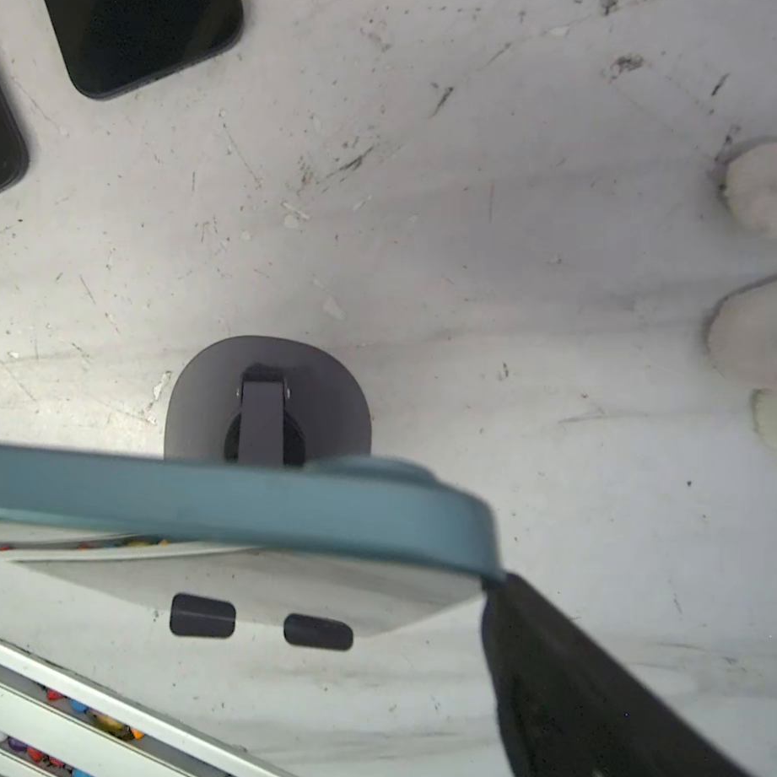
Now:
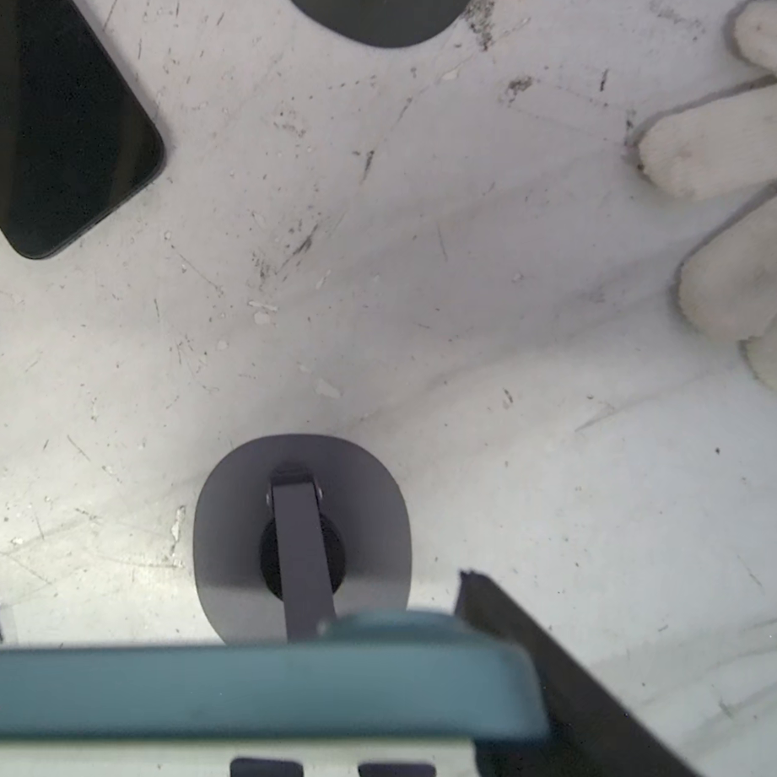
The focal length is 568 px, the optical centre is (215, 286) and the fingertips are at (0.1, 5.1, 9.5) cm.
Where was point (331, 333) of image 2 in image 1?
[354, 257]
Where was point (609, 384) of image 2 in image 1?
[607, 390]
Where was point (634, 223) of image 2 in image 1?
[693, 242]
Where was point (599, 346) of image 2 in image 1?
[611, 351]
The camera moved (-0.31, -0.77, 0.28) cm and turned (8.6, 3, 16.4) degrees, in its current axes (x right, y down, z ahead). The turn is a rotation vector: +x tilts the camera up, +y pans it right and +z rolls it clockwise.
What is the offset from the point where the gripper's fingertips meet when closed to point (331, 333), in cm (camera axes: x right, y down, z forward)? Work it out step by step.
In image 1: (354, 257)
Lens distortion: small, but non-square pixels can throw off triangulation
Depth by eye ≈ 22.0 cm
Right of the camera = (x - centre x) * depth / focal length = (331 - 215) * 22.0 / 568 = 4.5 cm
Down from the camera = (y - centre y) * depth / focal length = (333 - 286) * 22.0 / 568 = 1.8 cm
Offset = (right, down, depth) - fingertips = (4.5, 1.8, 22.0) - (0.1, 5.1, 9.5) = (4.4, -3.3, 12.5) cm
Between the fingers? no
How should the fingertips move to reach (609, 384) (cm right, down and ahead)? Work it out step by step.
In image 1: (607, 390)
Lens distortion: small
With the camera's turn undone = (607, 390) rotated by (-8.6, -3, -16.4) degrees = (598, 363)
Parallax in y = 363 - 384 = -21 px
Pixels from centre = 363 - 286 = 77 px
Depth = (focal length * move down - pixels from centre * move ahead) / parallax = (568 * (-0.77) - 77 * 0.28) / (-21) = (-437.36 - 21.56) / (-21) = -458.92 / (-21) = 21.9 cm
Right of the camera ≈ 15.2 cm
Down from the camera ≈ 3.5 cm
Offset = (right, down, depth) - fingertips = (15.2, 3.5, 21.9) - (0.1, 5.1, 9.5) = (15.1, -1.6, 12.4) cm
Between the fingers? no
